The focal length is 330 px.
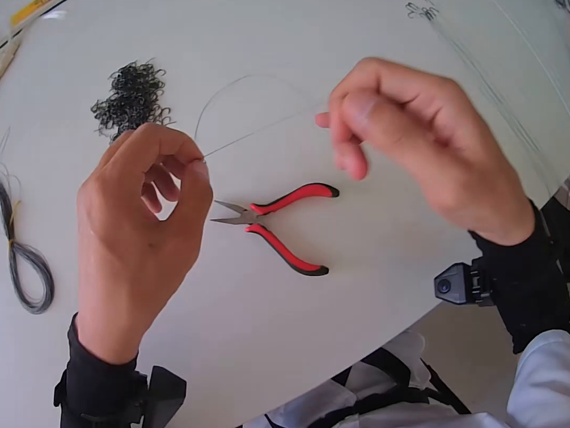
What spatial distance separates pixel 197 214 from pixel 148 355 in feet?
0.633

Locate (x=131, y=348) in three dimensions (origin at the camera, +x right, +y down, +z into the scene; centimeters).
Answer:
(-8.9, 7.8, 16.3)

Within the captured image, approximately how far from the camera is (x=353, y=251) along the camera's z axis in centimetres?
30.9

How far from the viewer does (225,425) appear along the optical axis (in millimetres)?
281

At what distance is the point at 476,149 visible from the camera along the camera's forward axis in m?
0.136

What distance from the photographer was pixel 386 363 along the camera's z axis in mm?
439

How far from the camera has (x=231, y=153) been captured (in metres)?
0.305

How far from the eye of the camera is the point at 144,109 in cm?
30.3

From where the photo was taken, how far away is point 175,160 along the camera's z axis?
20.2 cm

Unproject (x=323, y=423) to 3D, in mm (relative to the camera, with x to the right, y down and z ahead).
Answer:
(57, 276, 365)

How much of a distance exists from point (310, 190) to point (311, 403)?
1.028 feet

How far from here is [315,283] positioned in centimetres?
30.4

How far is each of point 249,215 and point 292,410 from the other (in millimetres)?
315

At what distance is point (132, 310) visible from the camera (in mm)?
156

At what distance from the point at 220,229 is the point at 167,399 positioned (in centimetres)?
16.0

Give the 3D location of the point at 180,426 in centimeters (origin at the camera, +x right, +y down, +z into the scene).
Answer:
(-10.5, 22.2, 27.4)

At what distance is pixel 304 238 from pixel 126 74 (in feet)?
0.862
